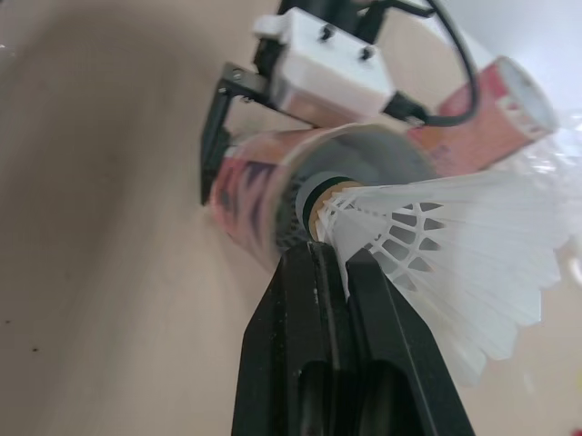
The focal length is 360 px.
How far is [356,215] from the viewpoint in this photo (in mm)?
104

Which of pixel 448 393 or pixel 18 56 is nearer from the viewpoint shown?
pixel 448 393

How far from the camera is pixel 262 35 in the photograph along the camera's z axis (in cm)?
17.5

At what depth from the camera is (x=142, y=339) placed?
186mm

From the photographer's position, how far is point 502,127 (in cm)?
24.5

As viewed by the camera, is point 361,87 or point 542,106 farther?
point 542,106

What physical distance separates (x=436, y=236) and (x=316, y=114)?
0.258ft

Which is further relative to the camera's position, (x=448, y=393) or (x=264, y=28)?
(x=264, y=28)

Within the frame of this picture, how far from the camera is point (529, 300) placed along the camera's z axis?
9.8 cm

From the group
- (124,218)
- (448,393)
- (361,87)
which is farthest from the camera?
(124,218)

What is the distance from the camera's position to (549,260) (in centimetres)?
9.8

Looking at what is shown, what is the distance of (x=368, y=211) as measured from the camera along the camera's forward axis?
4.10 inches

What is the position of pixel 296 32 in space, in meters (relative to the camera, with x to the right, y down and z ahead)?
(0.002, -0.077, 0.146)

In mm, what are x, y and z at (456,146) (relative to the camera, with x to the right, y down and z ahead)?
(124, -55, 271)

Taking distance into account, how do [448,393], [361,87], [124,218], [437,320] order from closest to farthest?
[448,393], [437,320], [361,87], [124,218]

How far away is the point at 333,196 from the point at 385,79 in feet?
0.23

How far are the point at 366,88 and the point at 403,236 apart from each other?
0.07m

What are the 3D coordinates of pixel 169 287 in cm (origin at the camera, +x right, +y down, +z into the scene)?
(-7.2, 4.0, 20.6)

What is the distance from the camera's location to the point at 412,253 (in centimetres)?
10.7

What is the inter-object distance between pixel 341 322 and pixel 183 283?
0.17m

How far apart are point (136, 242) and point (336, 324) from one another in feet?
0.57

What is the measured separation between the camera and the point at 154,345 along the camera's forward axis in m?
0.19

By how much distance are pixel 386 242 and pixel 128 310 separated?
5.79 inches
